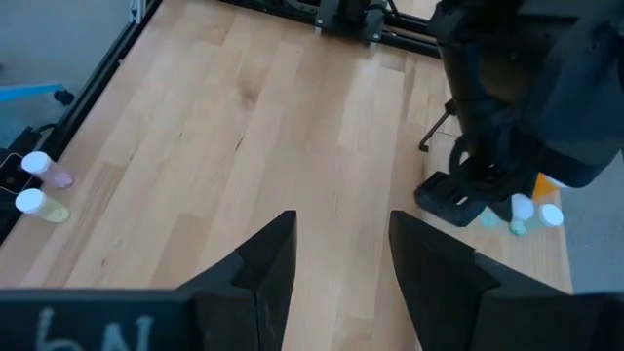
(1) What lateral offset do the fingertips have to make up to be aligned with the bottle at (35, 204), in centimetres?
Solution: left: 32.0 cm
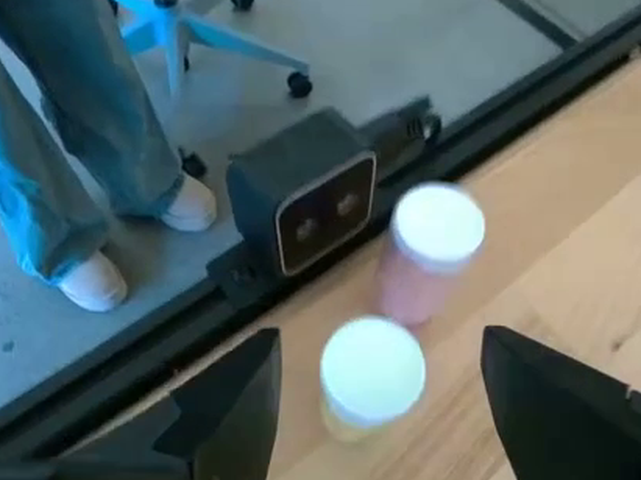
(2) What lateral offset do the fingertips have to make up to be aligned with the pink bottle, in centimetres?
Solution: right: 1.7 cm
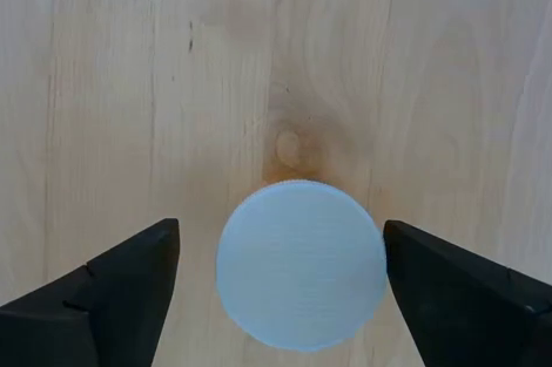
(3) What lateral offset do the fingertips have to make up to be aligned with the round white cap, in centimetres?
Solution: right: 0.4 cm
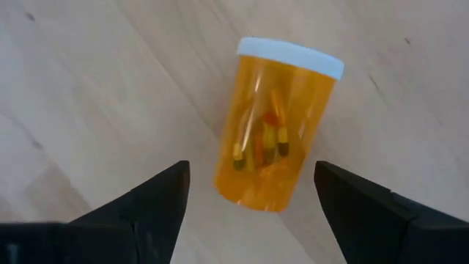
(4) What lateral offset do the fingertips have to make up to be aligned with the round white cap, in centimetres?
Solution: right: 1.2 cm
